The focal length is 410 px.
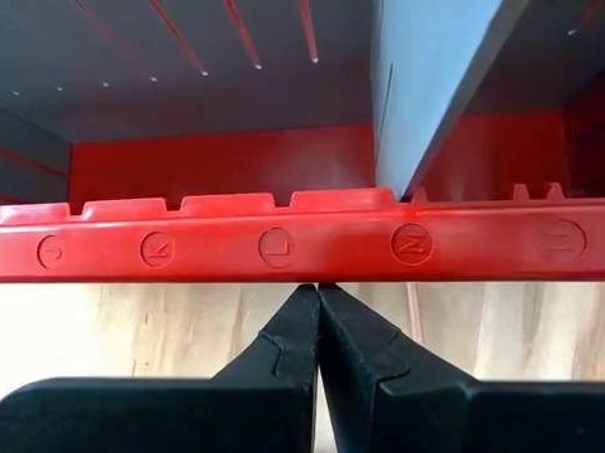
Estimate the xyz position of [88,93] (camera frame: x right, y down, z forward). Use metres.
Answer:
(-0.138, -0.086, 0.257)

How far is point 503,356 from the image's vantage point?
0.29 metres

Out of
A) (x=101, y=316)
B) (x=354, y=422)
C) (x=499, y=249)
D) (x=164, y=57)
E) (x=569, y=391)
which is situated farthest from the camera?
(x=101, y=316)

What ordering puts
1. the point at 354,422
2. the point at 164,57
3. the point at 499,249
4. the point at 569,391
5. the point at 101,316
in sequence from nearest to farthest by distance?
the point at 569,391 < the point at 354,422 < the point at 499,249 < the point at 164,57 < the point at 101,316

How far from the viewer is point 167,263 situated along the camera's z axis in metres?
0.11

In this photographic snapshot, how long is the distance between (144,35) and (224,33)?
4.2 cm

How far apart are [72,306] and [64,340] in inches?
1.12

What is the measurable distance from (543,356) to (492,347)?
0.109 feet

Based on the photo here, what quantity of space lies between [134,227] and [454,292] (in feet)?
0.81

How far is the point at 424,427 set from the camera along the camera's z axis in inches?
1.80

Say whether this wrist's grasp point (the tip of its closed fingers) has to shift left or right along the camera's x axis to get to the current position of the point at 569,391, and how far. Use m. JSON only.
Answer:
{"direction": "right", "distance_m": 0.018}

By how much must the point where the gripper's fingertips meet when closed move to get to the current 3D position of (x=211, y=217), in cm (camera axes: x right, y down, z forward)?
(-2.9, -2.3, 0.1)

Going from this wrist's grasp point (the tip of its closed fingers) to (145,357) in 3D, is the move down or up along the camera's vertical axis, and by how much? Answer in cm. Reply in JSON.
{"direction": "down", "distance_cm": 8.5}

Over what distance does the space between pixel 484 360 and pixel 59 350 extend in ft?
1.08

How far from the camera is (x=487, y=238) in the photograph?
10.2cm

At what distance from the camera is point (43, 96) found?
25.9 centimetres

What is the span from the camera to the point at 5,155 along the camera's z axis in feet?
0.89

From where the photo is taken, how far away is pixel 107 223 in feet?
0.37

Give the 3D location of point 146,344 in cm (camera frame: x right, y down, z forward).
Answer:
(-12.5, 9.4, 31.9)

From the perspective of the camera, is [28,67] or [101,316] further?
[101,316]

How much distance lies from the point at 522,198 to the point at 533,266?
17mm

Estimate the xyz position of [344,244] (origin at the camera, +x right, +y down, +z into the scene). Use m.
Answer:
(0.011, 0.005, 0.104)

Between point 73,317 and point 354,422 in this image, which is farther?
point 73,317

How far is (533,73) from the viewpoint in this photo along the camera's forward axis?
0.24 metres

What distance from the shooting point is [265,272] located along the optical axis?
106mm

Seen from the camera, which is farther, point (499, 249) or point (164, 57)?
point (164, 57)

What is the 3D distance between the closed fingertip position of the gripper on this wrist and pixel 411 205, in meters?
0.04
